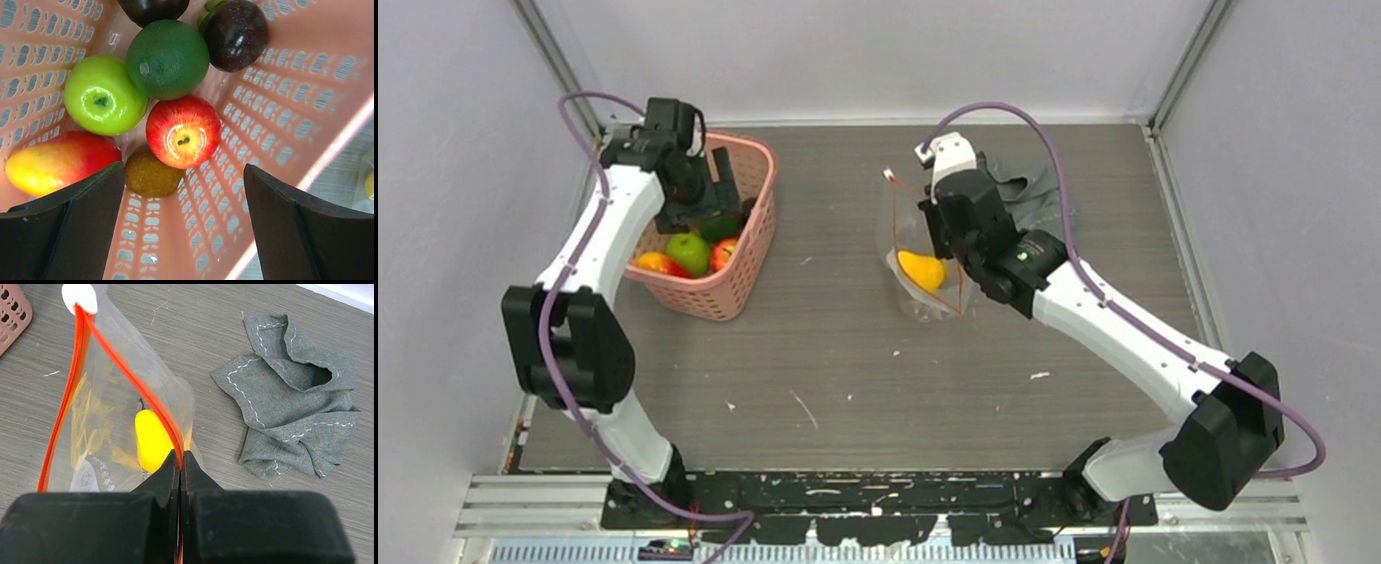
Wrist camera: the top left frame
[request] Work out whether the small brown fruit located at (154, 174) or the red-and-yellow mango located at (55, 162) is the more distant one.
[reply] The small brown fruit, by depth.
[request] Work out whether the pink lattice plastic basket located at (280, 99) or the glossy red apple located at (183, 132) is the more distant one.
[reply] The glossy red apple, by depth.
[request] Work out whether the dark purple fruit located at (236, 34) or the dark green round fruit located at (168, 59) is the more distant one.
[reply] The dark purple fruit, by depth.
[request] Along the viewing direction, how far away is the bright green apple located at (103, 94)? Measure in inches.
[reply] Depth: 7.7 inches.
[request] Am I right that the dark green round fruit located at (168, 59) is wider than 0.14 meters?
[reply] No.
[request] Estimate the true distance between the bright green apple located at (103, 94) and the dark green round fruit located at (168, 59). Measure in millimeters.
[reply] My estimate is 67 millimeters.
